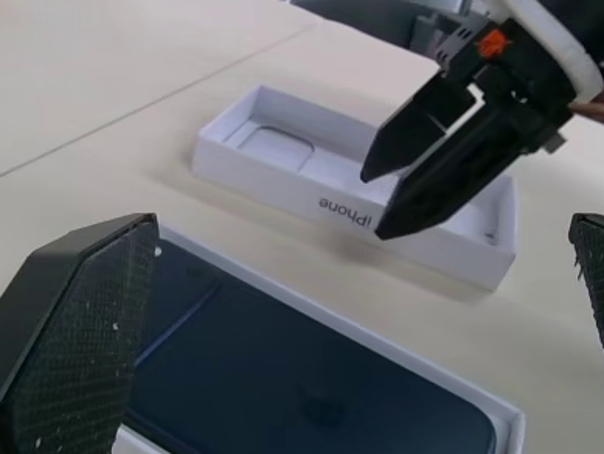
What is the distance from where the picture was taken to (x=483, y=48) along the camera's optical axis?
250mm

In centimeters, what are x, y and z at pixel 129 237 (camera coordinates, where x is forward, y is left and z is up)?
(9.2, 2.5, -0.2)

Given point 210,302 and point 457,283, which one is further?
point 457,283

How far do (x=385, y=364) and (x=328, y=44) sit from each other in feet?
1.349

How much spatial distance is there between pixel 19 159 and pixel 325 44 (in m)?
0.353

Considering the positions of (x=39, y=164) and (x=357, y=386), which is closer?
(x=357, y=386)

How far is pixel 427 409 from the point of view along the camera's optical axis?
0.745 feet

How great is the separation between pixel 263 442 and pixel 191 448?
0.023m

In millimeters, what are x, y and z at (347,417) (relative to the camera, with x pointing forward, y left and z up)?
(216, -16, -66)

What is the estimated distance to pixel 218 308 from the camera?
23.9 centimetres

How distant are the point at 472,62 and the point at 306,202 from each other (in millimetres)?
110

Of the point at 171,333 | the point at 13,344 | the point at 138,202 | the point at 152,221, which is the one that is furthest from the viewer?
the point at 138,202

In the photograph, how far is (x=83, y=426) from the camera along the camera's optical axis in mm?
74

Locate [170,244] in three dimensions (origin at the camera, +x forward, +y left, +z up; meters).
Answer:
(0.264, 0.056, -0.008)

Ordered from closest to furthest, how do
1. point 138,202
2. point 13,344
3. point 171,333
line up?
point 13,344
point 171,333
point 138,202

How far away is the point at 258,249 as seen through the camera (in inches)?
11.55

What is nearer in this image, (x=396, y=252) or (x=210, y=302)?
(x=210, y=302)

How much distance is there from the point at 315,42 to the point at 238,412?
0.443 meters

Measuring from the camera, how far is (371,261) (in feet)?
1.011

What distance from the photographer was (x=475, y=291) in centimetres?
31.3

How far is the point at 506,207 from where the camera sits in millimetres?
351

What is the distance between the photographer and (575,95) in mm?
240

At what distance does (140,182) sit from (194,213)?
3.5 cm
